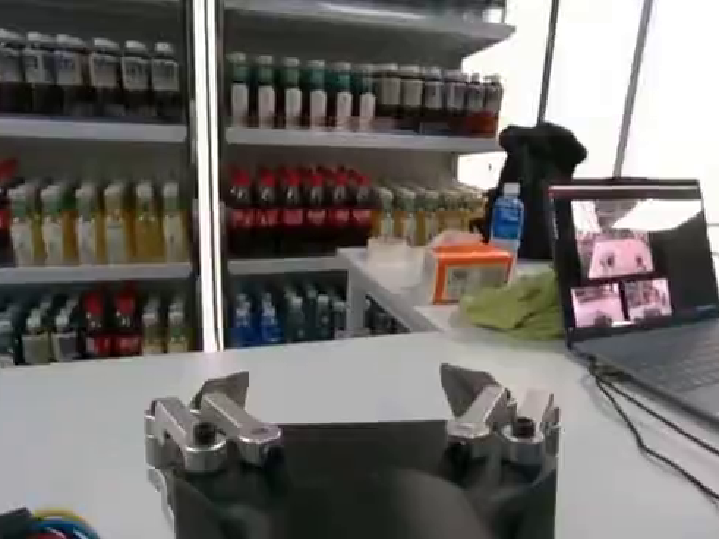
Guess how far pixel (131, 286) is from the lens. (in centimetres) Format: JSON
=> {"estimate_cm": 144.0}
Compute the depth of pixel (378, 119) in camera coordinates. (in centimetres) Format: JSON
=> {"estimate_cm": 146.3}
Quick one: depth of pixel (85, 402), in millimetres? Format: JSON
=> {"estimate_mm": 483}
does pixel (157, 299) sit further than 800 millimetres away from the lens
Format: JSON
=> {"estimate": true}
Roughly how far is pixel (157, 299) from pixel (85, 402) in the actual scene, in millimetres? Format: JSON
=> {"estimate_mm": 993}
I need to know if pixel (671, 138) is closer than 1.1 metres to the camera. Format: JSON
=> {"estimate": false}
